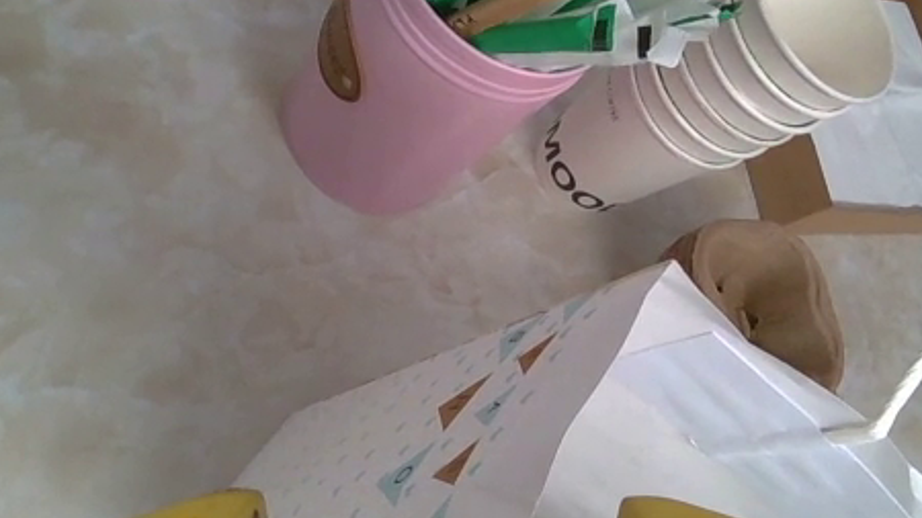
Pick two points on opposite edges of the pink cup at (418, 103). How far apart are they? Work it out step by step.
Physical size ≈ 9.6 cm
Edge pixels: (324, 22), (481, 157)
Size in pixels = √((481 - 324)² + (157 - 22)²) = 207 px
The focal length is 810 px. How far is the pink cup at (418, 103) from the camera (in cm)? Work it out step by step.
Distance = focal length · physical size / size in pixels = 810 · 9.6 / 207 = 37.6 cm
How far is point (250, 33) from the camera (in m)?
0.442
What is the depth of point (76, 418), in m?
0.344
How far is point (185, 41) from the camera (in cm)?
42.4
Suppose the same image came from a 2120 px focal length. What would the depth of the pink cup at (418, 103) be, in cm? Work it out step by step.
Distance = focal length · physical size / size in pixels = 2120 · 9.6 / 207 = 98.3 cm
